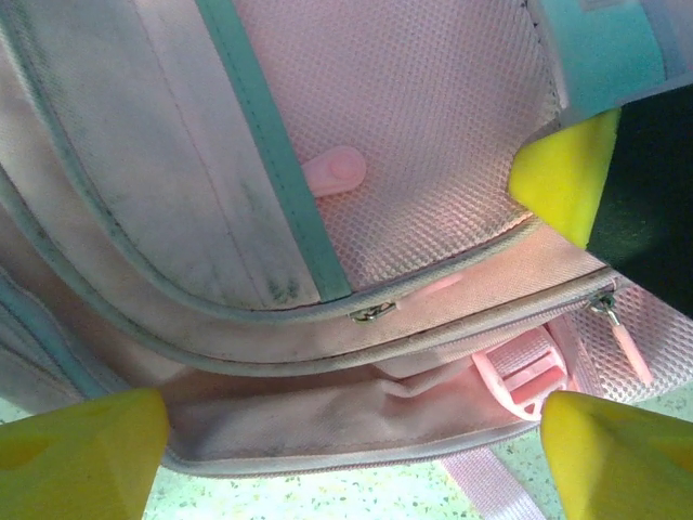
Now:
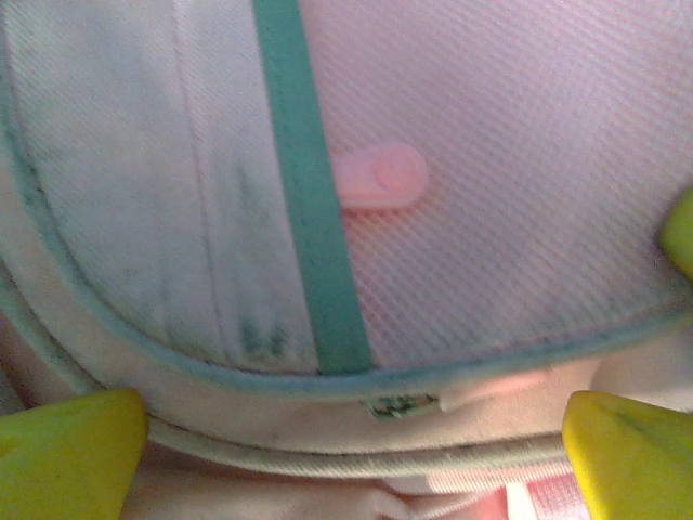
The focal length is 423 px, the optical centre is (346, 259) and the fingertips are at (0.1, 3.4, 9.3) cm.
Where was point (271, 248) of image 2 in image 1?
[275, 233]
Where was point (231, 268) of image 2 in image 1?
[252, 250]
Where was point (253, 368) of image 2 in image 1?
[281, 308]
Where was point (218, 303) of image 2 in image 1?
[250, 274]
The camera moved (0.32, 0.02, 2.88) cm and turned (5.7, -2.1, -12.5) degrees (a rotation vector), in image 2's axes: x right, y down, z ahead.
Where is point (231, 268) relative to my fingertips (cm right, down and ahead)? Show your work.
Same point in image 1: (252, 250)
Lens distortion: small
Corrected for the turn = (252, 250) rotated by (-5.7, 2.1, 12.5) degrees = (268, 273)
Parallax in x = 268 − 231 = 37 px
Pixels from centre = 268 − 346 = -78 px
Depth = (focal length × move right − pixels from centre × move ahead) / parallax = (423 × 0.32 − (-78) × 2.88) / 37 = (135.36 − (-224.64)) / 37 = 360 / 37 = 9.7 cm
Right of the camera = (x − centre x) × depth / focal length = (231 − 346) × 9.7 / 423 = -2.6 cm
Down from the camera = (y − centre y) × depth / focal length = (268 − 259) × 9.7 / 423 = 0.2 cm
Offset = (right, down, depth) − fingertips = (-2.6, 0.2, 9.7) − (0.1, 3.4, 9.3) = (-2.7, -3.2, 0.4) cm
Between the fingers? no
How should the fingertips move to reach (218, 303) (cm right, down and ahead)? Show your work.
Same point in image 1: (250, 274)
Lens distortion: small
Corrected for the turn = (250, 274) rotated by (-5.7, 2.1, 12.5) degrees = (260, 296)
Parallax in x = 260 − 218 = 42 px
Pixels from centre = 260 − 346 = -86 px
Depth = (focal length × move right − pixels from centre × move ahead) / parallax = (423 × 0.32 − (-86) × 2.88) / 42 = (135.36 − (-247.68)) / 42 = 383.04 / 42 = 9.1 cm
Right of the camera = (x − centre x) × depth / focal length = (218 − 346) × 9.1 / 423 = -2.8 cm
Down from the camera = (y − centre y) × depth / focal length = (303 − 259) × 9.1 / 423 = 0.9 cm
Offset = (right, down, depth) − fingertips = (-2.8, 0.9, 9.1) − (0.1, 3.4, 9.3) = (-2.9, -2.5, -0.2) cm
Between the fingers? no
